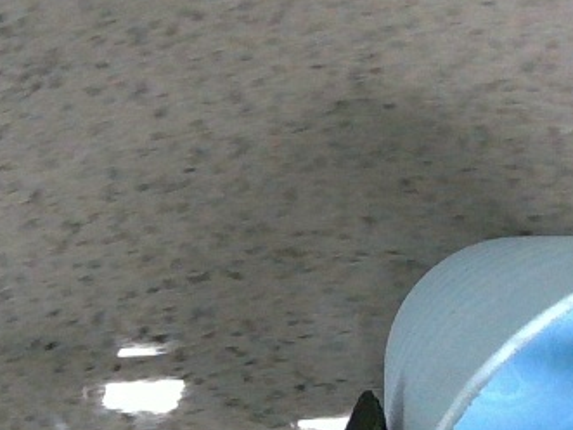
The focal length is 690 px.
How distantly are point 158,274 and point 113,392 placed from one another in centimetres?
3.0

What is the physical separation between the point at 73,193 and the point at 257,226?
0.042 meters

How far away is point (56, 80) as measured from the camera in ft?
0.534

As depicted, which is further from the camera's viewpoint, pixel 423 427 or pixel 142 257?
pixel 142 257

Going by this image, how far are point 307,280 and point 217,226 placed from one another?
0.025 metres

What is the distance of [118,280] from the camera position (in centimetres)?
16.2

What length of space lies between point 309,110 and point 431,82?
0.031m

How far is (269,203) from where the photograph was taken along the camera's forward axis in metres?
0.166

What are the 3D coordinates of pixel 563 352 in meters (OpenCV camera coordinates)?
(0.068, 0.034, 0.164)

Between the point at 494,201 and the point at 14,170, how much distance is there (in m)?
0.113

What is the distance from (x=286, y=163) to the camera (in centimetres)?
16.6

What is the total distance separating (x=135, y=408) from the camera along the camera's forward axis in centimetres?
16.2

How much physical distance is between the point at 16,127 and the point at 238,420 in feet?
0.277

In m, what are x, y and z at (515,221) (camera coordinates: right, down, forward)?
(0.057, 0.002, 0.170)

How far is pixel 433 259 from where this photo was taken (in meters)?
0.169

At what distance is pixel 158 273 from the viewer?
163 mm

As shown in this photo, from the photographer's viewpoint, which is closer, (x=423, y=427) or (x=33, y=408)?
(x=423, y=427)

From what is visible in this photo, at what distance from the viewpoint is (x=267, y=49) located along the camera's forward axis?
0.548 ft

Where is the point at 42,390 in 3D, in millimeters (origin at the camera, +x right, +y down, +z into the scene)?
(-57, 41, 160)

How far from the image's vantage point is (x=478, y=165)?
170 millimetres

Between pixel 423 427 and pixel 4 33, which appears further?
pixel 4 33
